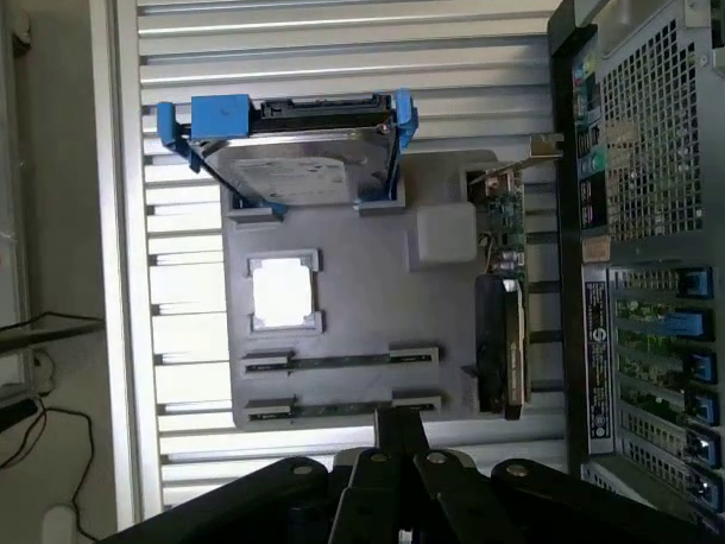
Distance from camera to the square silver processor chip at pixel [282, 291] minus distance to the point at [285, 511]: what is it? Approx. 25.6 cm.
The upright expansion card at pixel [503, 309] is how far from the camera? Approx. 29.2 cm.
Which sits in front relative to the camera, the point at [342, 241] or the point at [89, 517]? The point at [342, 241].
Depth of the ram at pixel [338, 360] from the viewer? Approx. 36.0 cm.
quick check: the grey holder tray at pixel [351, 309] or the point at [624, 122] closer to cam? The point at [624, 122].
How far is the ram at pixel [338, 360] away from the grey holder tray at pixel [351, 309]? Approx. 4.1 cm.
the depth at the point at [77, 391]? Approx. 119.9 cm.
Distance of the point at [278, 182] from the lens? Approx. 28.8 cm.
